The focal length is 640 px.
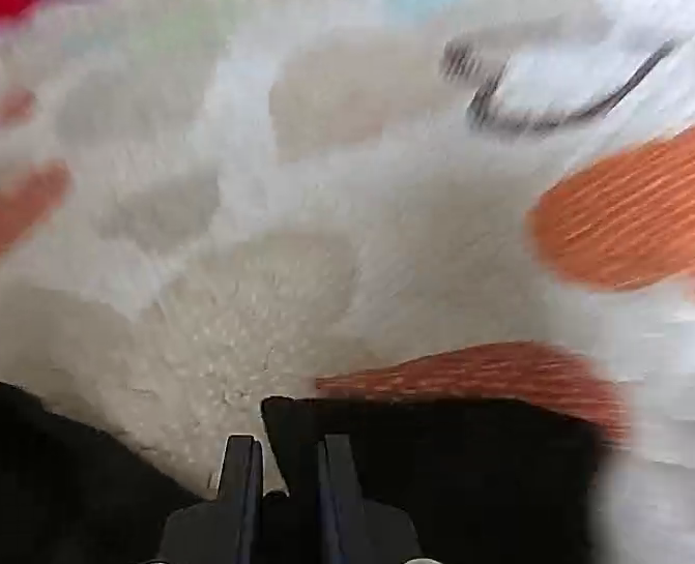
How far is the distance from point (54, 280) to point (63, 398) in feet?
0.250

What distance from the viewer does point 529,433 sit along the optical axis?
0.564 ft

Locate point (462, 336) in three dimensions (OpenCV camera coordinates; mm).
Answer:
(36, 17, 197)

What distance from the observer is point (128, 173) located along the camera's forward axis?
32.6cm

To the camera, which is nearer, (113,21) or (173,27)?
(173,27)

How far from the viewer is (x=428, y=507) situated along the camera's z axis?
161 millimetres

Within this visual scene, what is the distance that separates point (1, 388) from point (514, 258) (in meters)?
0.197

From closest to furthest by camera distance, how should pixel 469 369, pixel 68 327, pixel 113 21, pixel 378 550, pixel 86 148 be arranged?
1. pixel 378 550
2. pixel 469 369
3. pixel 68 327
4. pixel 86 148
5. pixel 113 21

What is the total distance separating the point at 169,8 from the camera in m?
0.489

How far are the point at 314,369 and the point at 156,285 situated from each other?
89mm

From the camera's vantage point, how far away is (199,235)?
271 mm

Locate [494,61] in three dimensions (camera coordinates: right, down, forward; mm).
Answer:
(76, -111, 304)

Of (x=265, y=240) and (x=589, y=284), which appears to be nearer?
(x=589, y=284)

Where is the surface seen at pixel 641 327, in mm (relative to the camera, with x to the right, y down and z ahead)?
(91, 14, 182)

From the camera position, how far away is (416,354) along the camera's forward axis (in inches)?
7.79

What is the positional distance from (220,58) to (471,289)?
0.851ft

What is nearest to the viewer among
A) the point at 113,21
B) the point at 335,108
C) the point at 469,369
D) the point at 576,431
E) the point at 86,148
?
the point at 576,431

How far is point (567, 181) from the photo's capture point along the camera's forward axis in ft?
0.749

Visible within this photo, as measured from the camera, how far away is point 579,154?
238 millimetres

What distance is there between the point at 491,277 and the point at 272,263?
84 millimetres

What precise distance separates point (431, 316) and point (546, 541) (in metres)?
0.082

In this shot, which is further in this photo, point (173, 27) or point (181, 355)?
point (173, 27)

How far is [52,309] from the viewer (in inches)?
10.34
